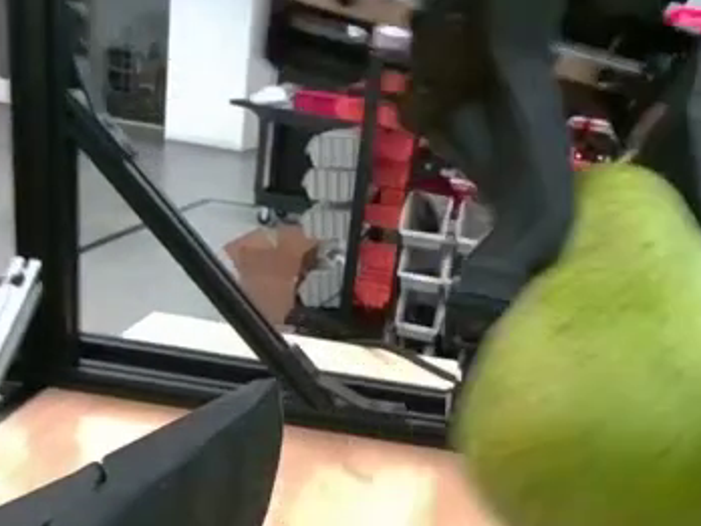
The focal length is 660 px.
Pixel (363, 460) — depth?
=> 0.501 meters.
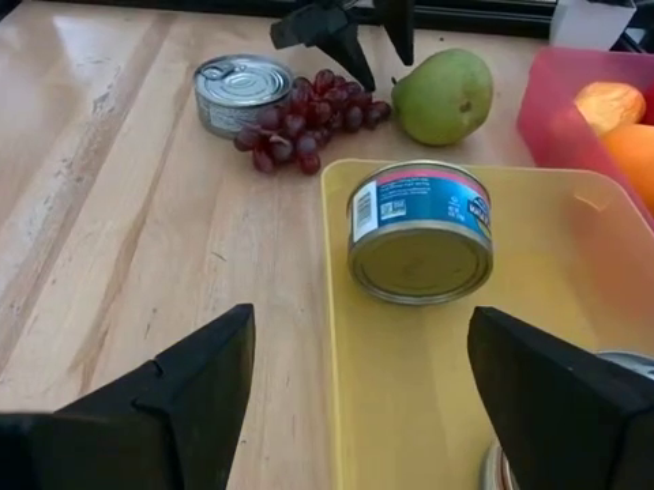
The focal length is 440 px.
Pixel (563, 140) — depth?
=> 0.347 meters.
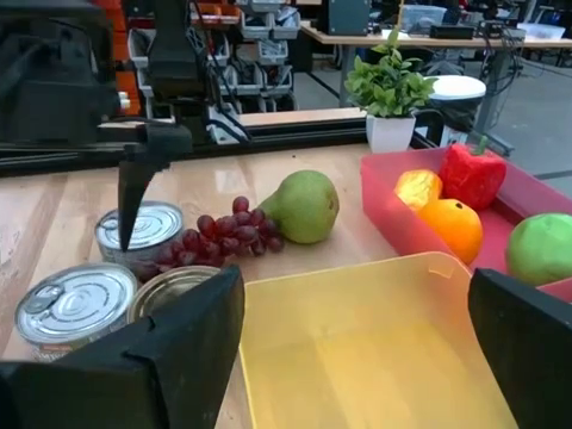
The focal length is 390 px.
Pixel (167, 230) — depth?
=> 0.388 meters.
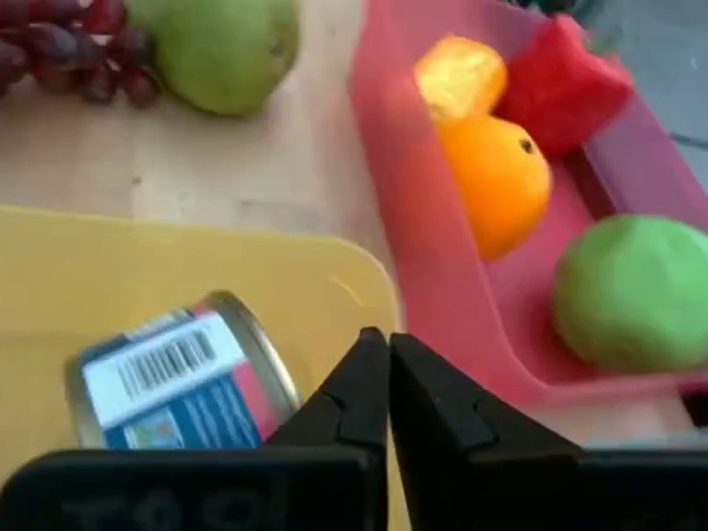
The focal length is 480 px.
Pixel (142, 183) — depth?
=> 0.215 meters.
